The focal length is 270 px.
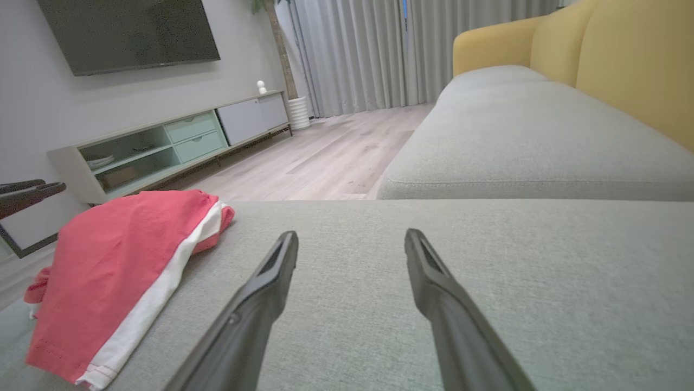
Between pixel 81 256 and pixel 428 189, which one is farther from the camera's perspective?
pixel 428 189

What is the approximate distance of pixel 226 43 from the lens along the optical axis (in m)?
2.585

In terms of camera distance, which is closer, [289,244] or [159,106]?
[289,244]

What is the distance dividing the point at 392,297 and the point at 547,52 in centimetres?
200.1

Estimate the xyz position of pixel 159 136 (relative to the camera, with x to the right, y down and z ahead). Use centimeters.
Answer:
(-131.6, -56.7, 184.4)

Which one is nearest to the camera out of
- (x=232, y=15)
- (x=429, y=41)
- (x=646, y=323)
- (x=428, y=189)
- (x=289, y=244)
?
(x=289, y=244)

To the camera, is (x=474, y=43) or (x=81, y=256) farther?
(x=474, y=43)

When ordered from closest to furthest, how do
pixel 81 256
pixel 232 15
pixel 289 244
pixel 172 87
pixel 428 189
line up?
pixel 289 244 < pixel 81 256 < pixel 428 189 < pixel 172 87 < pixel 232 15

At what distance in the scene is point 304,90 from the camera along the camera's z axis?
12.240 feet

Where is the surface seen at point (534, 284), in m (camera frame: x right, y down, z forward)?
(0.139, 0.050, 0.196)

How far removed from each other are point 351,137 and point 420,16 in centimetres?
174.0

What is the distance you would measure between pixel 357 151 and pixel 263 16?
2296 millimetres

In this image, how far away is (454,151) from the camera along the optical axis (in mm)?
555

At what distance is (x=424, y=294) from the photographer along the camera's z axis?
3.12 inches

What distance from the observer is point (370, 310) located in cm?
20.4

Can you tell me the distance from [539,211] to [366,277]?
0.692 feet

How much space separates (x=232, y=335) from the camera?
0.210ft

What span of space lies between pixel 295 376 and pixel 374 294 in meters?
0.083

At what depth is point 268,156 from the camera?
239.9 centimetres

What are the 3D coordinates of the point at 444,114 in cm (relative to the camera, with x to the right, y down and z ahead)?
(31.4, -33.2, 86.1)

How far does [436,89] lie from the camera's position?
3.164m

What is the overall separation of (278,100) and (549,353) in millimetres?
3044

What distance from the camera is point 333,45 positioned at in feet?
11.049
